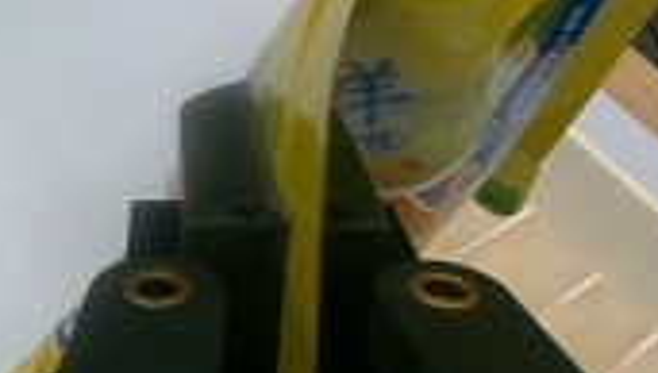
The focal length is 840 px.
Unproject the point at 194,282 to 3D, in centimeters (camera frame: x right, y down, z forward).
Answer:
(-1.2, 0.8, 7.3)

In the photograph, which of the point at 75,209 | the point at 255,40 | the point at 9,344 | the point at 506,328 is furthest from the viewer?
the point at 255,40

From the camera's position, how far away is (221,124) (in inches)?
4.09

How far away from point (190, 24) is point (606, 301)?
0.745ft

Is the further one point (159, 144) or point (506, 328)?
point (159, 144)

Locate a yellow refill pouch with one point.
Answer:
[486, 24]

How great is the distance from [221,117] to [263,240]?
0.031 meters

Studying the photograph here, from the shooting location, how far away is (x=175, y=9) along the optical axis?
417mm

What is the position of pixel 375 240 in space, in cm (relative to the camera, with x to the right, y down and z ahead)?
(0.4, 0.5, 8.4)

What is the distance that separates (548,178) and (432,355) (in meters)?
0.242

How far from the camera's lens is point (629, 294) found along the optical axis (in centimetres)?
29.6

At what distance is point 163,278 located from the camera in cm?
7.4

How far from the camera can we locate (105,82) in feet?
1.245

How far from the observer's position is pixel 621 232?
290 mm

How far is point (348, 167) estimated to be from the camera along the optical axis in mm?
95

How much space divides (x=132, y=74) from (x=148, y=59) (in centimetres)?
1.3

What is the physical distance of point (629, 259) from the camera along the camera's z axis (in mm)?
291

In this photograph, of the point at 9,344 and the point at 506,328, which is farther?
the point at 9,344
